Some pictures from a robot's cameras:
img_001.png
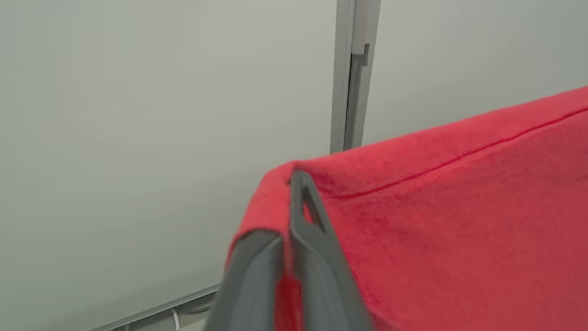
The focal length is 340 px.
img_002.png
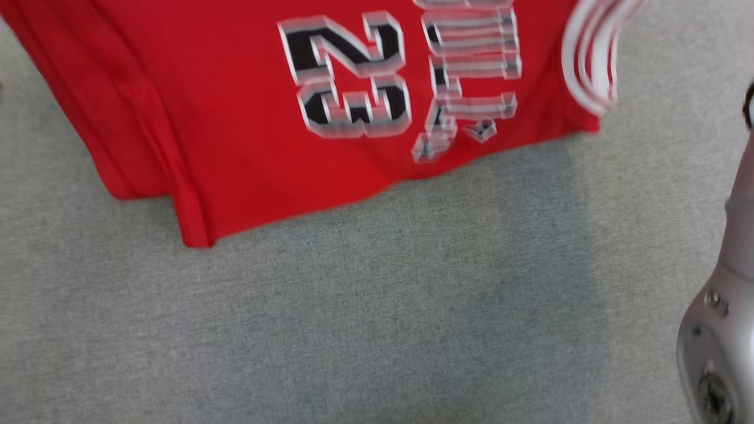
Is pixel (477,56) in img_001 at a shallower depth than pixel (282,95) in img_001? no
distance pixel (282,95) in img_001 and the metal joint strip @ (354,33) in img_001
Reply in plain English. Best guess: 0.137 m.
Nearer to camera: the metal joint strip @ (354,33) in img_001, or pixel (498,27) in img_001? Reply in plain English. The metal joint strip @ (354,33) in img_001 sits closer.
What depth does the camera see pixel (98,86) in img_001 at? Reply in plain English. It's 0.388 m away.
